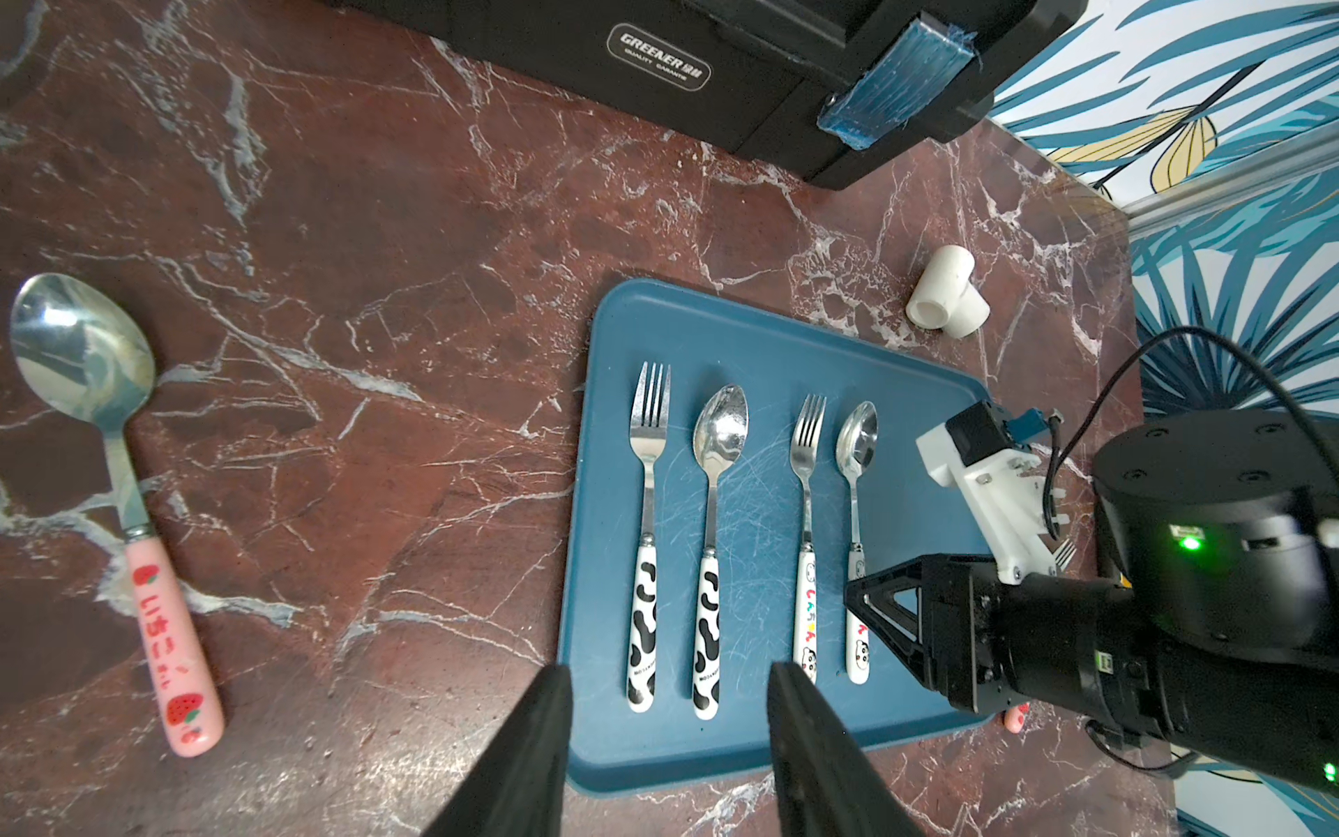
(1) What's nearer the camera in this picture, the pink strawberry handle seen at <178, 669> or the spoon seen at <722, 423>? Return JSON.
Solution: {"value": "pink strawberry handle"}
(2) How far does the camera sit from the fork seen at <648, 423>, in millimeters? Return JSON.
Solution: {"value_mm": 281}
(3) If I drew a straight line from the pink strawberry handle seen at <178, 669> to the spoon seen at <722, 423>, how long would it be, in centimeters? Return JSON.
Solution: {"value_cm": 26.0}
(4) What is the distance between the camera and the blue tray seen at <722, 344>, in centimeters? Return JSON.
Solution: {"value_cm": 31.5}
